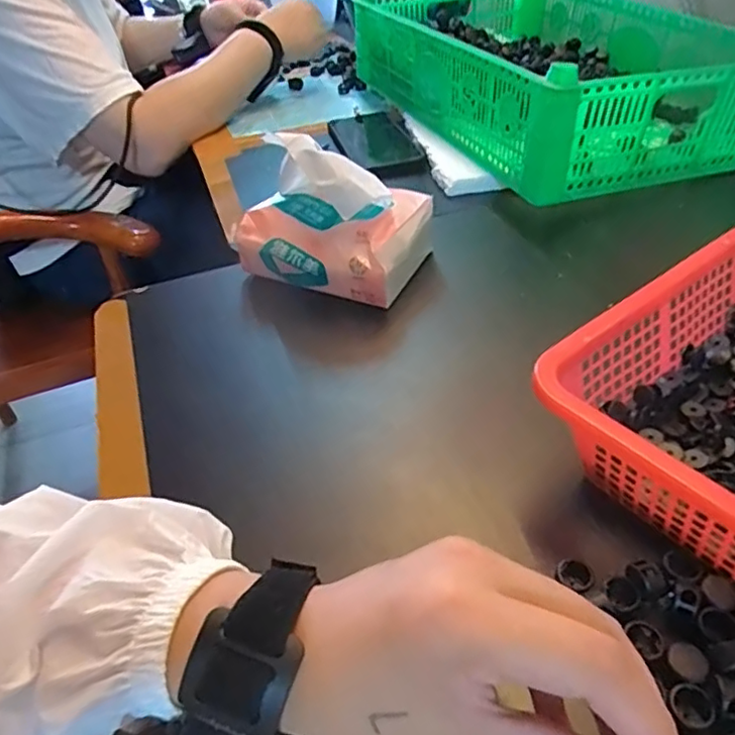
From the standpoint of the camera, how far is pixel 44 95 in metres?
0.694

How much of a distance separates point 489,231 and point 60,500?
1.309ft

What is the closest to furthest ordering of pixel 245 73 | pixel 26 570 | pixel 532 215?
pixel 26 570 → pixel 532 215 → pixel 245 73

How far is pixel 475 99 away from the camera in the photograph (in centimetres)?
59.3

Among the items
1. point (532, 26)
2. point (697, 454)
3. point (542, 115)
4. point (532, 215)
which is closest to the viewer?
point (697, 454)

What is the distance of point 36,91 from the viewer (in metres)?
0.688

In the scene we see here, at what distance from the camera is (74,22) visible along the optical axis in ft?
2.189

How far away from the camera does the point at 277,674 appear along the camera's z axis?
0.196 m

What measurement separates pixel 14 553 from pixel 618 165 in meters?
0.544

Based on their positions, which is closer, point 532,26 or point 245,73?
point 245,73

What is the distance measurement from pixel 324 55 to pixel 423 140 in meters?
0.424

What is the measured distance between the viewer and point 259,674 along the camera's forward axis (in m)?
0.196

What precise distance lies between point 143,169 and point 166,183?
0.211 m

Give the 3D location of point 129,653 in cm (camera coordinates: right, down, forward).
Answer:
(-8.8, 10.6, 22.1)

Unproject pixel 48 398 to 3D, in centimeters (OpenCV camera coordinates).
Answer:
(-64.1, 6.2, 120.3)

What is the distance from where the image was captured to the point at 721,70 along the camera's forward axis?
1.693ft

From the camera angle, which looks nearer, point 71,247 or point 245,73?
point 245,73

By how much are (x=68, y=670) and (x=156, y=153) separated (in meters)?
0.675

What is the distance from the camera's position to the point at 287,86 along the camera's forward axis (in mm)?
895

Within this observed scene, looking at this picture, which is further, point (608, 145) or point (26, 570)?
point (608, 145)

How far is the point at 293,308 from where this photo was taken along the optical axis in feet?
1.556

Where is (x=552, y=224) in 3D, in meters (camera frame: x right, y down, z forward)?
(0.176, -0.135, 0.566)

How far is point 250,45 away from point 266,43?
23mm
